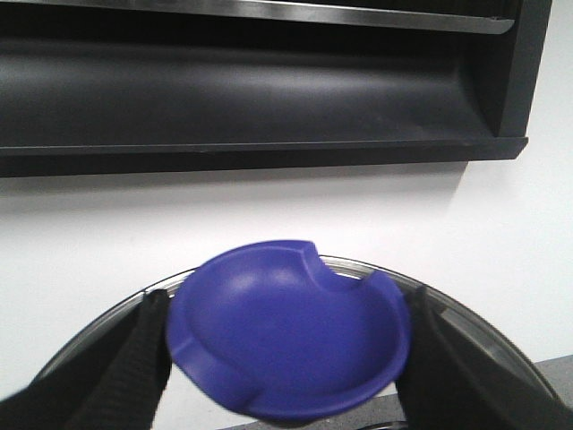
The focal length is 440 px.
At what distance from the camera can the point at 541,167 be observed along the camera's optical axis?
535 mm

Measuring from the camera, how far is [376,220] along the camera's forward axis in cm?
49.1

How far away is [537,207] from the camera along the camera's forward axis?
54.9 centimetres

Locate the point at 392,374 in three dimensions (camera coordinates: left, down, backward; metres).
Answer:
(-0.021, 0.036, -0.088)

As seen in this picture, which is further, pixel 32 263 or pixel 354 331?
pixel 32 263

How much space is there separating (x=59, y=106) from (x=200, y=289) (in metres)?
0.28

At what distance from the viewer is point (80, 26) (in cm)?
33.6

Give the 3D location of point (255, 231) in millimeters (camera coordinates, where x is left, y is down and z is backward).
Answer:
(33, 38, -452)

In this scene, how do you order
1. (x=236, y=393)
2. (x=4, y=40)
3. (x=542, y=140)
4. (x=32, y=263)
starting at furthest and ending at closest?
(x=542, y=140), (x=32, y=263), (x=4, y=40), (x=236, y=393)

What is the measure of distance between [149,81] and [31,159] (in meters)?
0.10

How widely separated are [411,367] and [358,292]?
2.2cm

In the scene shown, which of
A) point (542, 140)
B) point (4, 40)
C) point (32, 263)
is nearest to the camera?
point (4, 40)

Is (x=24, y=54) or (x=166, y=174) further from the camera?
(x=166, y=174)

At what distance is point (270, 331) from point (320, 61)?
0.34m

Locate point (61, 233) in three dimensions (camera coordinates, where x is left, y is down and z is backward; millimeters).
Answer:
(202, 34, -395)

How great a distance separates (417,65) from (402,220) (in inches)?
6.65

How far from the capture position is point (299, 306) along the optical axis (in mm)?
111

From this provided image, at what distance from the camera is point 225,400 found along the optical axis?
0.08 m

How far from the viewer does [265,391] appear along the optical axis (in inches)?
3.38

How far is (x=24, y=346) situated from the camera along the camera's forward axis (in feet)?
1.35

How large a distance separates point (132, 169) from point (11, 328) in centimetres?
20.5

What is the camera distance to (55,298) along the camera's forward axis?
1.339 feet
